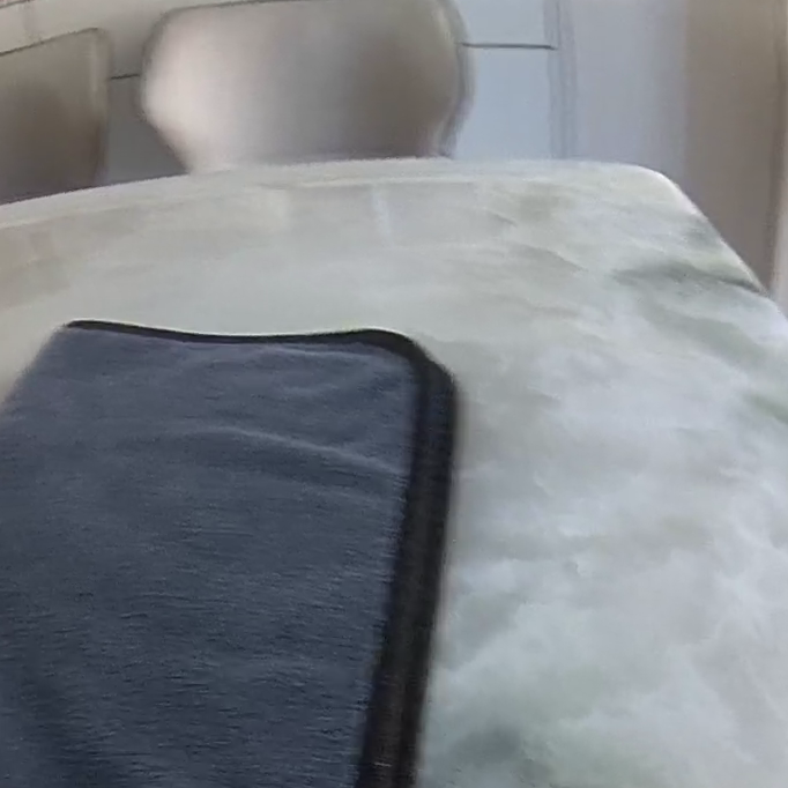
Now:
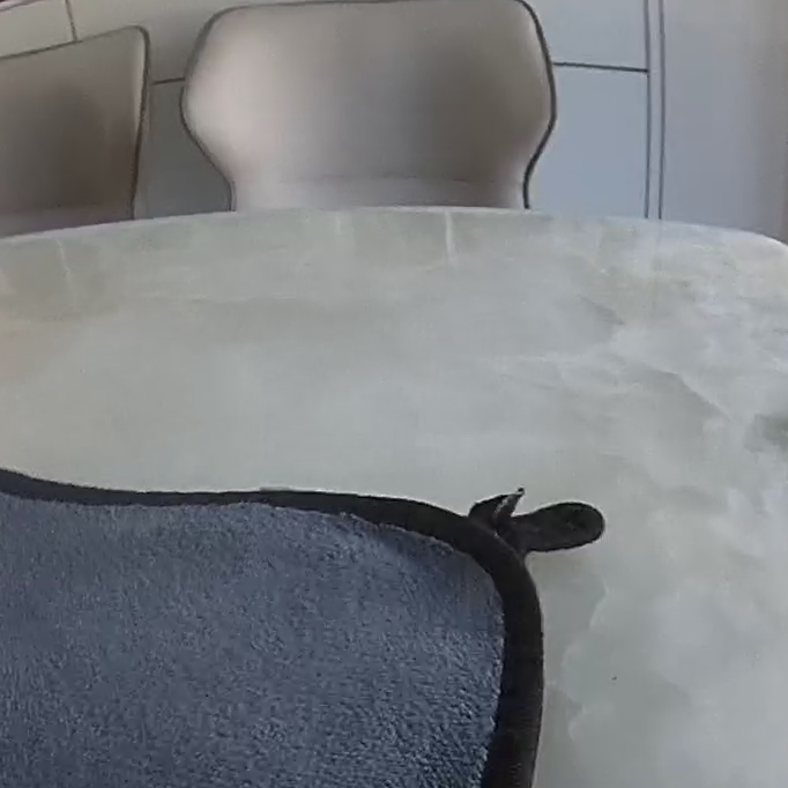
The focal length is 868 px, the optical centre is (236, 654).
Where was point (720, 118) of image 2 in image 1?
[621, 85]
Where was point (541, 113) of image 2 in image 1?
[458, 87]
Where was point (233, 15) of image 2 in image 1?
[180, 15]
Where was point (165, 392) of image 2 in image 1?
[179, 284]
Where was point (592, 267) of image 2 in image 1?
[493, 193]
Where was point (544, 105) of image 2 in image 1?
[461, 81]
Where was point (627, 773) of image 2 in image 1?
[524, 440]
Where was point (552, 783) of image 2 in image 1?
[476, 445]
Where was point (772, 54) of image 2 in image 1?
[666, 26]
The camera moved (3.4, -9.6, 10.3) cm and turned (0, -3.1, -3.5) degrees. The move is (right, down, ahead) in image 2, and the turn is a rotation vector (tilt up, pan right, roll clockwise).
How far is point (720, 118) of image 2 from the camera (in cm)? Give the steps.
Same point in image 1: (621, 85)
Lens distortion: too large to triangulate
Estimated depth ≈ 85.2 cm
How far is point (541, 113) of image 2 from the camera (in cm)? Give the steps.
Same point in image 1: (458, 87)
Lens distortion: too large to triangulate
Estimated depth ≈ 77.7 cm
